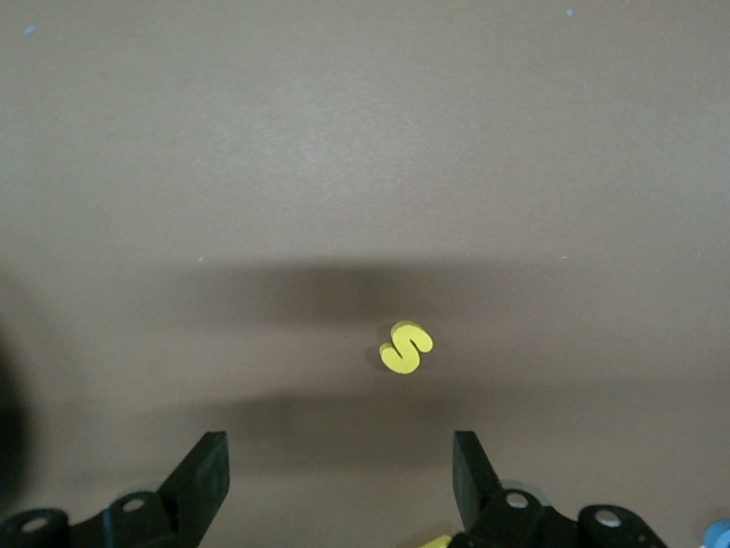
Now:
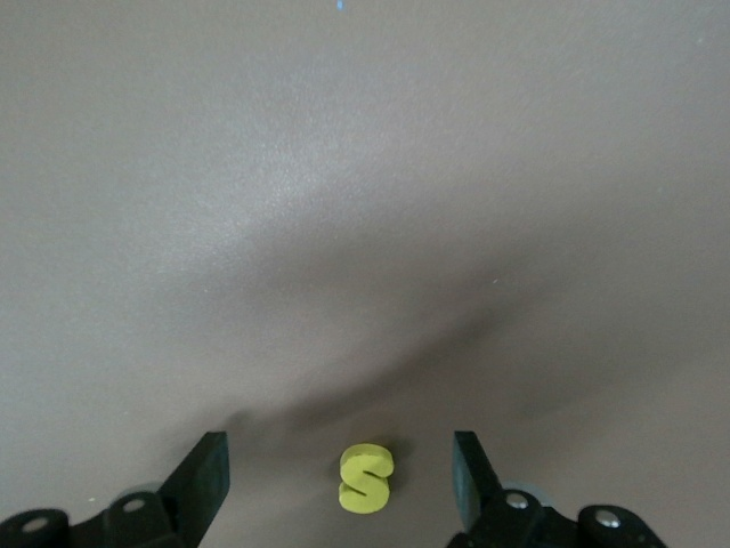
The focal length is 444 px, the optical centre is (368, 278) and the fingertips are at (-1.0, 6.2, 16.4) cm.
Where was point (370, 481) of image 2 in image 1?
[410, 349]
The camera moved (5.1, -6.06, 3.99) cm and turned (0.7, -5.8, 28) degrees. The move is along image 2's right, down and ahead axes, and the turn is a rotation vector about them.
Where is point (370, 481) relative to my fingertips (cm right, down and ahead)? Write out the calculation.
Same point in image 1: (410, 349)
Lens distortion: small
Corrected for the turn = (410, 349) rotated by (-0.7, 5.8, -28) degrees = (485, 316)
Parallax in y = 316 - 481 = -165 px
Pixels from centre = 316 - 278 = 38 px
Depth = (focal length * move down - pixels from centre * move ahead) / parallax = (444 * (-6.06) - 38 * 3.99) / (-165) = (-2690.64 - 151.62) / (-165) = -2842.26 / (-165) = 17.2 cm
Right of the camera = (x - centre x) * depth / focal length = (370 - 368) * 17.2 / 444 = 0.1 cm
Down from the camera = (y - centre y) * depth / focal length = (481 - 278) * 17.2 / 444 = 7.9 cm
From the fingertips = (right, down, depth) - fingertips = (0.1, 7.9, 17.2) - (-1.0, 6.2, 16.4) = (1.1, 1.7, 0.8) cm
Between the fingers? maybe
